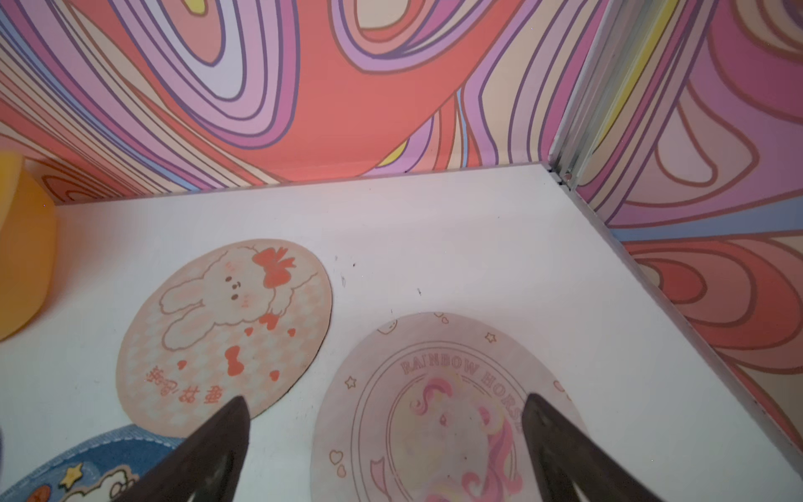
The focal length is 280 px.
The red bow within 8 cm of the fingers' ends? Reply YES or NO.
NO

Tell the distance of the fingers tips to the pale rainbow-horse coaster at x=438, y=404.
approximately 11.9 cm

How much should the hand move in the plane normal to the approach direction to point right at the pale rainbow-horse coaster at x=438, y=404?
right: 3.3 cm, then down: 9.1 cm

